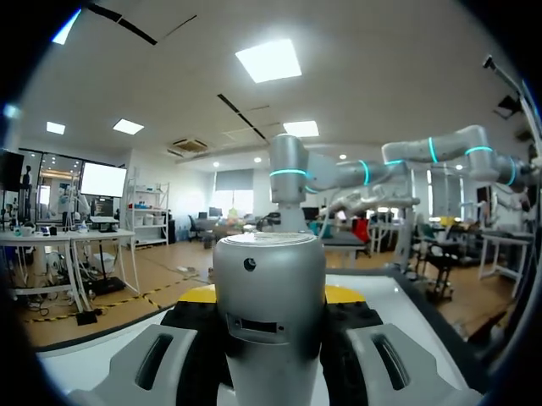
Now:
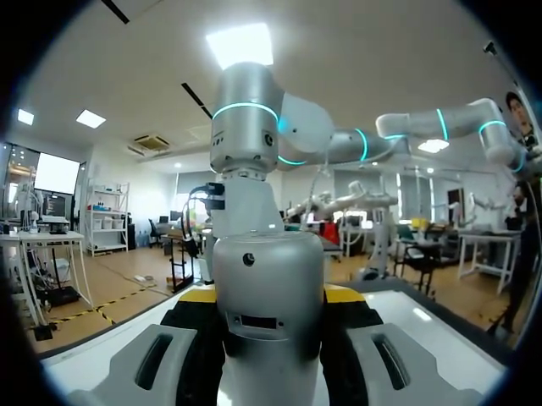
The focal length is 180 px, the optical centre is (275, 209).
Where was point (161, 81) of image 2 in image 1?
[196, 92]
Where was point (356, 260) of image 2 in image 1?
[384, 256]
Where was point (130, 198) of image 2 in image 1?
[170, 196]
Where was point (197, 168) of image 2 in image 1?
[235, 167]
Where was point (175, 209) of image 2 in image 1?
[214, 205]
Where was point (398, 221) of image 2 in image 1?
[428, 218]
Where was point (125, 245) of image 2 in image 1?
[165, 240]
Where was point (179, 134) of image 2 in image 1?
[217, 137]
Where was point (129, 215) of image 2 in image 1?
[169, 212]
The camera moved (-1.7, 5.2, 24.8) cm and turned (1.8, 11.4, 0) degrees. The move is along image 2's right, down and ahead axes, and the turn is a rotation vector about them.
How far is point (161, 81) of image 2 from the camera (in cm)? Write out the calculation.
Match in image 1: (196, 92)
Lens distortion: too large to triangulate
Depth by eye ≈ 149.0 cm
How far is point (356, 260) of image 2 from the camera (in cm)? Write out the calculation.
Match in image 1: (384, 256)
Lens distortion: too large to triangulate
Depth by eye ≈ 367.5 cm
